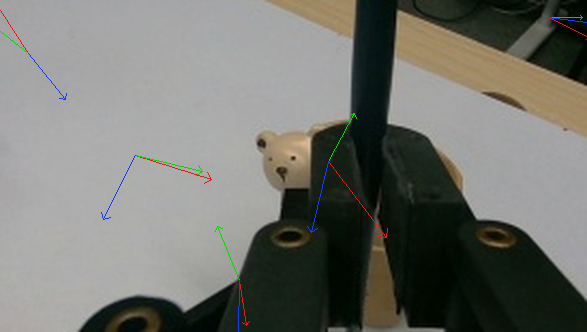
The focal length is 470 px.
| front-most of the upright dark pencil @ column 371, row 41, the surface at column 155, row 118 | the upright dark pencil @ column 371, row 41 |
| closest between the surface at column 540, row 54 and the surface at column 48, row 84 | the surface at column 48, row 84 |
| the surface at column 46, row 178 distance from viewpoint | 0.31 m |
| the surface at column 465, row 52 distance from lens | 0.43 m |
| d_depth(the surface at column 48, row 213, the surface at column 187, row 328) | 0.22 m |
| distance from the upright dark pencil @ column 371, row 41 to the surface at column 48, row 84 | 0.35 m |
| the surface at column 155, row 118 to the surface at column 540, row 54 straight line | 1.50 m |
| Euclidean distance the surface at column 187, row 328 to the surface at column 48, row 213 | 0.26 m |
